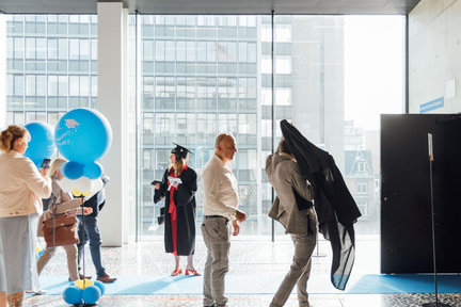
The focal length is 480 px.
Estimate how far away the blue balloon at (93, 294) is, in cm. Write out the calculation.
Edges: (81, 294), (101, 294)
Real size ≈ 17.7 cm
Size in pixels = 101 - 81 = 20 px
Depth = focal length * real size / size in pixels = 480 * 17.7 / 20 = 424.8 cm
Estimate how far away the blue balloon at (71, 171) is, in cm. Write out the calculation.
Edges: (61, 170), (83, 170)
Real size ≈ 18.1 cm
Size in pixels = 83 - 61 = 22 px
Depth = focal length * real size / size in pixels = 480 * 18.1 / 22 = 394.9 cm
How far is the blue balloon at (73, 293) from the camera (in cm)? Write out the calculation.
Edges: (62, 295), (82, 295)
Real size ≈ 17.1 cm
Size in pixels = 82 - 62 = 20 px
Depth = focal length * real size / size in pixels = 480 * 17.1 / 20 = 410.4 cm
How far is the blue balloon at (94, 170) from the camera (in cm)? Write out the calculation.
Edges: (83, 170), (103, 170)
Real size ≈ 17.0 cm
Size in pixels = 103 - 83 = 20 px
Depth = focal length * real size / size in pixels = 480 * 17.0 / 20 = 408.0 cm
